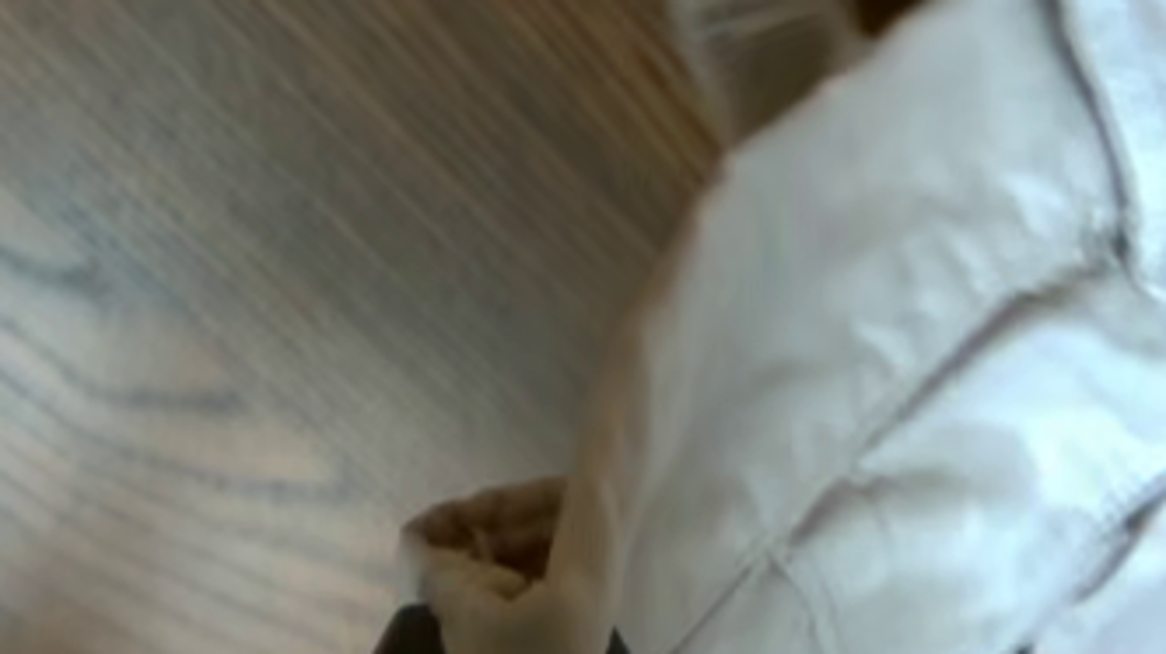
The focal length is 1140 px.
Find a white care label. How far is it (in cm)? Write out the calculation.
Location: (765, 19)
Opposite edges: (692, 71), (855, 17)
Apparent span = sqrt((855 - 692)**2 + (71 - 17)**2) = 172 px
Physical span ~ 3.1 cm
Distance = focal length * physical span / apparent span = 1140 * 3.1 / 172 = 20.5 cm
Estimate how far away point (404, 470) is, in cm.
24.1
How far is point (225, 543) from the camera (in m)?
0.247
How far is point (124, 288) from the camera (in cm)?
22.6
